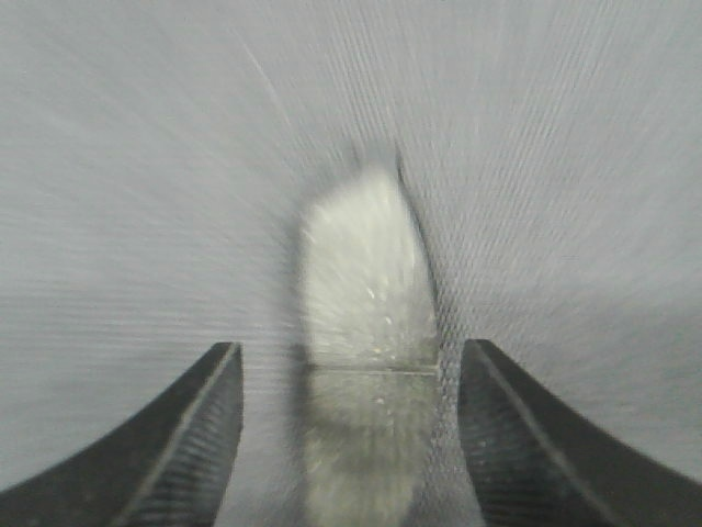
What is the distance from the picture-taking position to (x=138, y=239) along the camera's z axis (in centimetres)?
17.7

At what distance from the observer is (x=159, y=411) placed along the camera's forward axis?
0.290ft

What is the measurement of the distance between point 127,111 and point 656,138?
162mm

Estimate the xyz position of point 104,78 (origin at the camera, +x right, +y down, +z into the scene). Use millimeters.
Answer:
(-79, -53, 174)

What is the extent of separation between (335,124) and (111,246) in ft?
0.273

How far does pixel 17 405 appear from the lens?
0.608 ft

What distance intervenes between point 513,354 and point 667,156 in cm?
7.4

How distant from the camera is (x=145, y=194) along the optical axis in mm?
176

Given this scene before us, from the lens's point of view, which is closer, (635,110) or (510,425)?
(510,425)

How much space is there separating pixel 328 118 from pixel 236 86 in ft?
0.101

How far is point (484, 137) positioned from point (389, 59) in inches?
1.47

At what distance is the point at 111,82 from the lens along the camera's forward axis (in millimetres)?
174

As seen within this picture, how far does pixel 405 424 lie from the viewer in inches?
6.81

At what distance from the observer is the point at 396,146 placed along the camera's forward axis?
0.549ft

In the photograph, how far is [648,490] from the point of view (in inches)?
2.66

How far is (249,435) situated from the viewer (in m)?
0.178

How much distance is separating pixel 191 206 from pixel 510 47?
0.110 metres

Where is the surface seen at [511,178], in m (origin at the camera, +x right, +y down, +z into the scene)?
(0.049, -0.021, 0.165)

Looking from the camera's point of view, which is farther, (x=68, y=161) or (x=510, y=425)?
(x=68, y=161)

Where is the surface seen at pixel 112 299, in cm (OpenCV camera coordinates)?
(-7.9, 1.8, 18.0)
